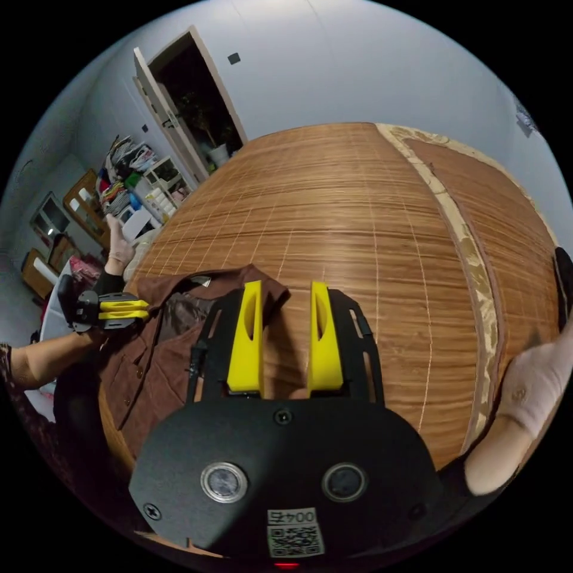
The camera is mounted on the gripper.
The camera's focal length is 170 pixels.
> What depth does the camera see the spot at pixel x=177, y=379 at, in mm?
230 millimetres
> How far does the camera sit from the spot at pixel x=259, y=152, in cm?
70.0 centimetres
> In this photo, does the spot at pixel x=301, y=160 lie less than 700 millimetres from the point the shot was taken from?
yep
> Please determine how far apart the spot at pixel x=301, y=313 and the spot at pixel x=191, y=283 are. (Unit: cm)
25.3 centimetres
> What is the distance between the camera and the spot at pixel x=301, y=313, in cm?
23.3 centimetres
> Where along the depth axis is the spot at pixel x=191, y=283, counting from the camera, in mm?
328 millimetres
